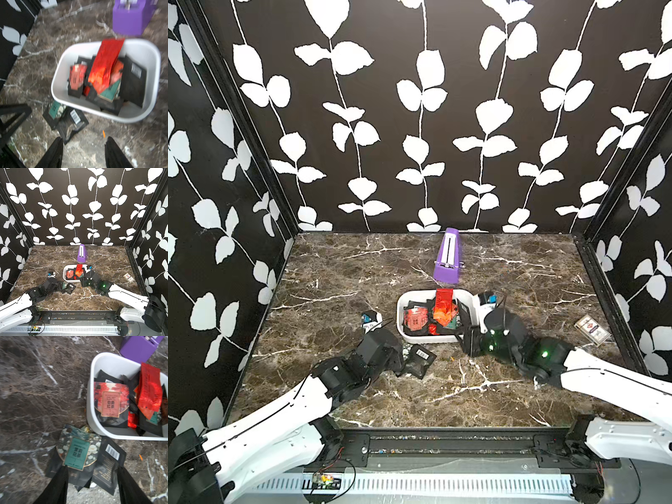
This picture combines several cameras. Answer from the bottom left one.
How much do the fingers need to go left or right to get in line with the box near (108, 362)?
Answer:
3.0 cm to the right, roughly.
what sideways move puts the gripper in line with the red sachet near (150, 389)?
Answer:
It comes to 12.2 cm to the right.
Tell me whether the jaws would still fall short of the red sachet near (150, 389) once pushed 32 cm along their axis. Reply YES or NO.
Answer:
NO
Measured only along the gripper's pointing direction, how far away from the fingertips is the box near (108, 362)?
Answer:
I'd say 18.0 cm.
